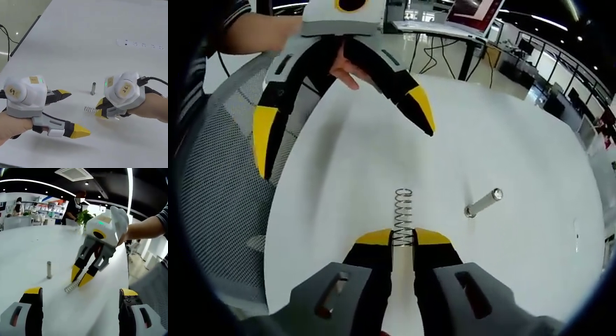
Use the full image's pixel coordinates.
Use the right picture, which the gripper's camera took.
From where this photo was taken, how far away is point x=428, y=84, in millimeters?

319 millimeters.

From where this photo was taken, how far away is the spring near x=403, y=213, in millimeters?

153 millimeters.

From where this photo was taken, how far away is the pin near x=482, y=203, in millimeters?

124 millimeters.

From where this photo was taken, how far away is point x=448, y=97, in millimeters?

291 millimeters.

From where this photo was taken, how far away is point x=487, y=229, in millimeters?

142 millimeters.

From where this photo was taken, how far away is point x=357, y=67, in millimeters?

146 millimeters.

